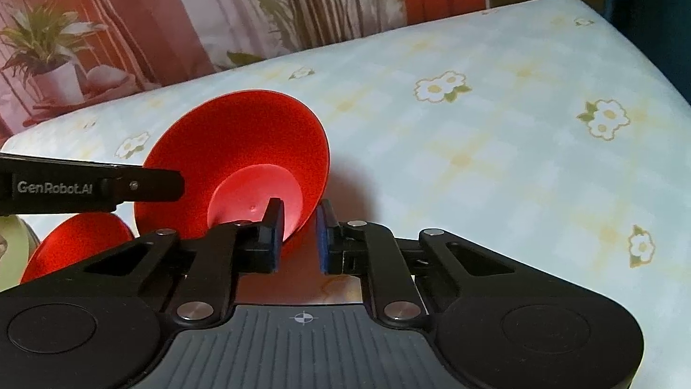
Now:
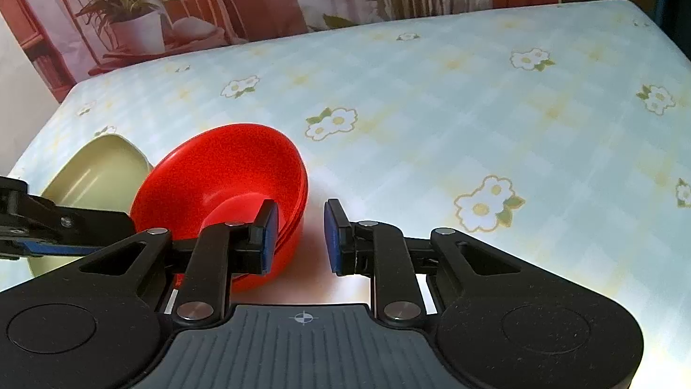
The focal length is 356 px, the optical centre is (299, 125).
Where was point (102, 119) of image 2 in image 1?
hidden
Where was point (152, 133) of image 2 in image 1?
hidden
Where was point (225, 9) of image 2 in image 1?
[132, 54]
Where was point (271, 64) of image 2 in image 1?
[163, 118]
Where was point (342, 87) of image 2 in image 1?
hidden
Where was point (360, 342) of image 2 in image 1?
on the gripper
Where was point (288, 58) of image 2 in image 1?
[180, 109]
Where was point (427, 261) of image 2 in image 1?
on the gripper
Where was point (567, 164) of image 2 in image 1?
[475, 227]
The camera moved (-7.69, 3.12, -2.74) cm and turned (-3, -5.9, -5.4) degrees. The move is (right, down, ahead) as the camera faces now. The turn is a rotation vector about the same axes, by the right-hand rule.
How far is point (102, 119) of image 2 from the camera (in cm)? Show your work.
Same point in image 1: hidden, so can't triangulate
Depth by eye ~ 45.6 cm
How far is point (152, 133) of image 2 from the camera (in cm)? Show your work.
Same point in image 1: hidden, so can't triangulate
Depth by eye ~ 38.4 cm
